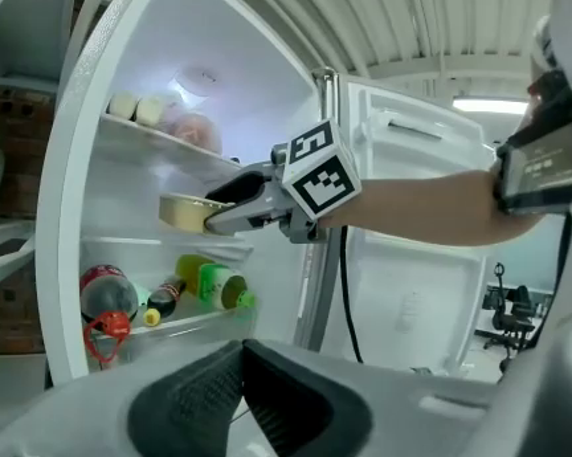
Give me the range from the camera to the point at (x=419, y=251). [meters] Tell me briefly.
About 0.425 meters from the camera.
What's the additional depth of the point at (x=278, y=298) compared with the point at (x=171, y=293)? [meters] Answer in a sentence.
It's 0.111 meters deeper.
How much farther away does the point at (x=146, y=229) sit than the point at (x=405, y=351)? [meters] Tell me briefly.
Something like 0.093 meters.
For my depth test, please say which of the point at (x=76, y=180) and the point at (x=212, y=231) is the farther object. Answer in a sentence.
It's the point at (x=212, y=231).
